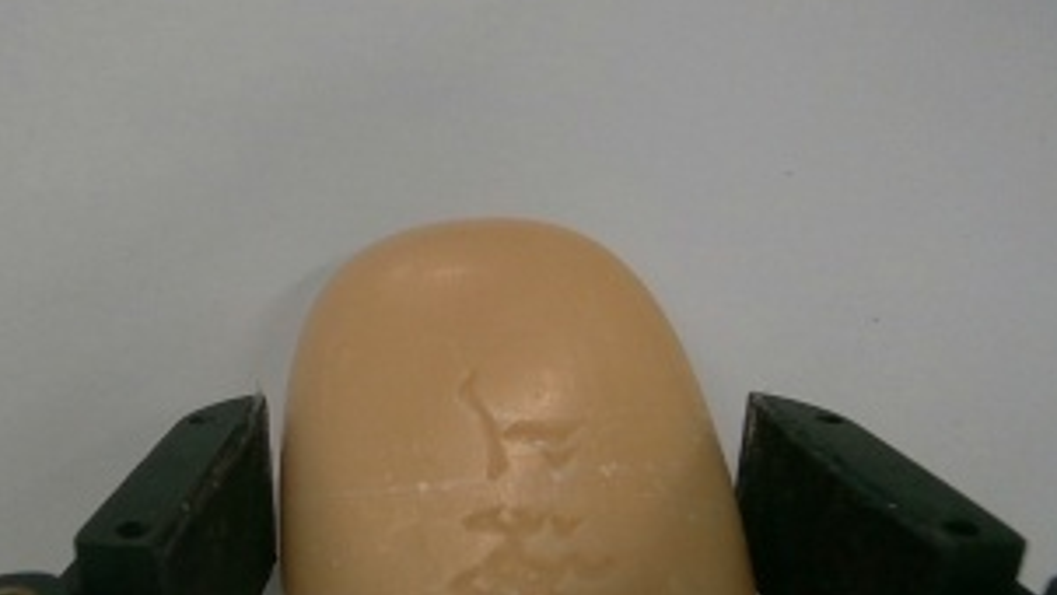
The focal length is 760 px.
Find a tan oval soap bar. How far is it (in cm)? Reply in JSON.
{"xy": [519, 586], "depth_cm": 7.3}
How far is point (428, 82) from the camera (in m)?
0.146
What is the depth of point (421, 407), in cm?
8.2
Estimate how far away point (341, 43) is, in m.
0.151
